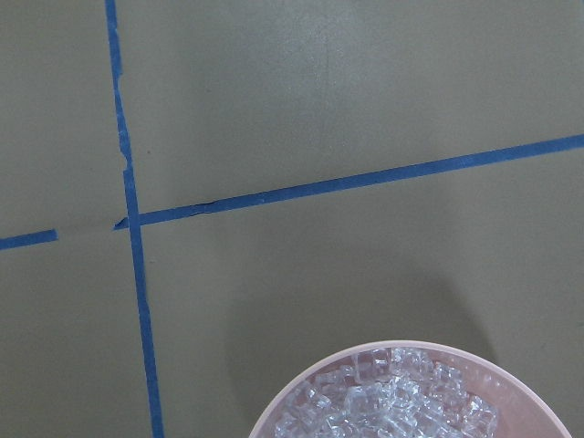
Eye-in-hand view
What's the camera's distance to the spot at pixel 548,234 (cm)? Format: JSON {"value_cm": 33.0}
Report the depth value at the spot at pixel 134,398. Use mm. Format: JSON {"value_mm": 354}
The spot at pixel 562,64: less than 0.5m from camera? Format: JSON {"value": true}
